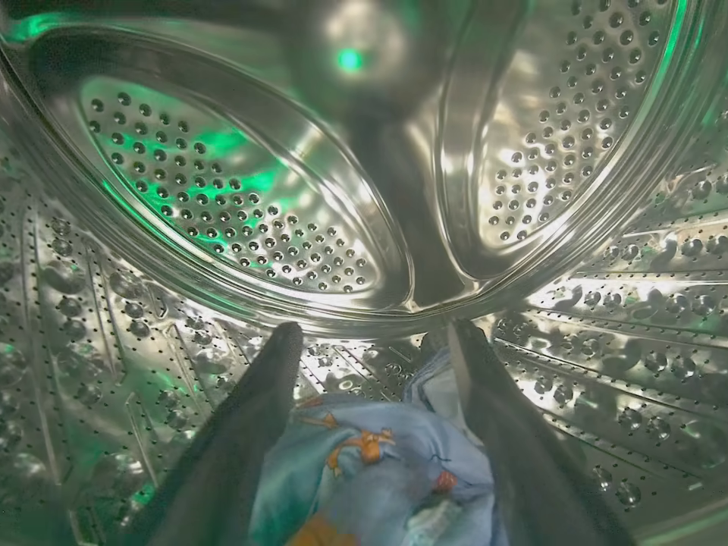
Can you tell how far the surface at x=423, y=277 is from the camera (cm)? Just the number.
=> 33.2
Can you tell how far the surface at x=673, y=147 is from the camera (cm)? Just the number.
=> 23.0
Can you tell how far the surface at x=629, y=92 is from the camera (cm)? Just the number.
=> 23.6
